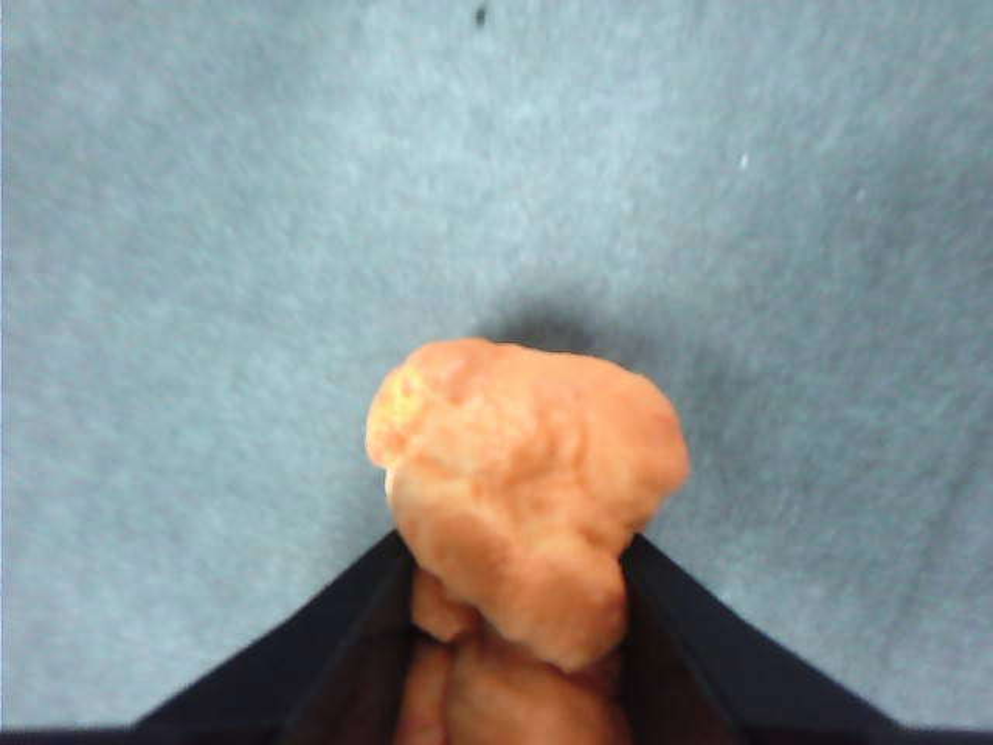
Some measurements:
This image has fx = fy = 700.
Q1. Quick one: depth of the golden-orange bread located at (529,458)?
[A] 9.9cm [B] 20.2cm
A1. A

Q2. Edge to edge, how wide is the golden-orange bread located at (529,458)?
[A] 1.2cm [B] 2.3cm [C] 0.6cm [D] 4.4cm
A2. D

